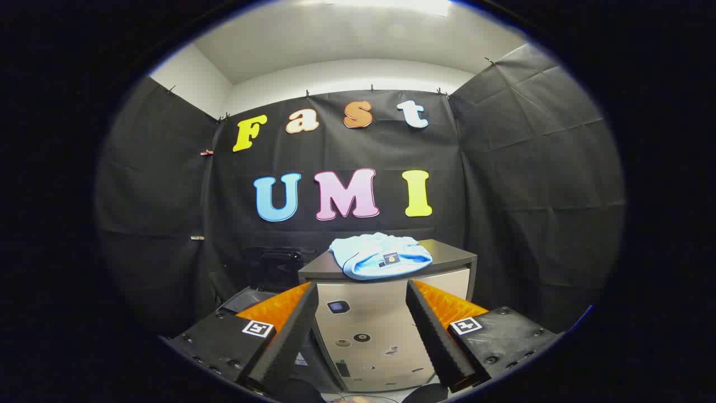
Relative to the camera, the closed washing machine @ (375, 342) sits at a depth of 14.2 inches.
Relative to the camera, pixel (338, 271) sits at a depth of 15.0 inches.
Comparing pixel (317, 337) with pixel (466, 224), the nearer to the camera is pixel (317, 337).
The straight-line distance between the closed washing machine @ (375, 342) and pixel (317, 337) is 6.1 inches.
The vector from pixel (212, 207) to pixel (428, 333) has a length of 59.3 inches.
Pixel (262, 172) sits 41.6 inches from the camera.
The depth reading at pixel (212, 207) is 40.4 inches.
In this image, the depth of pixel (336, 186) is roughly 40.8 inches.
